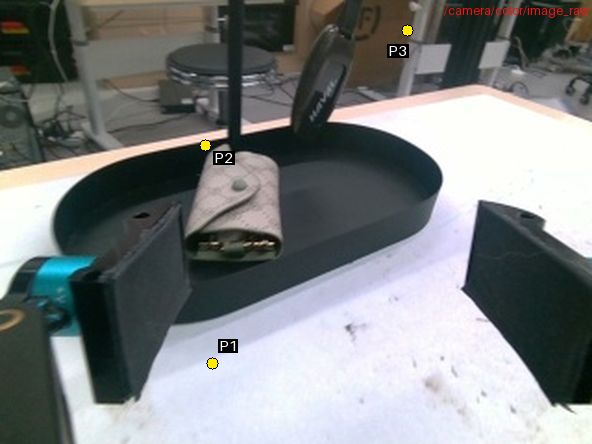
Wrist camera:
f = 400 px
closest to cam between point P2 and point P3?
Point P2.

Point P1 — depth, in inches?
8.1in.

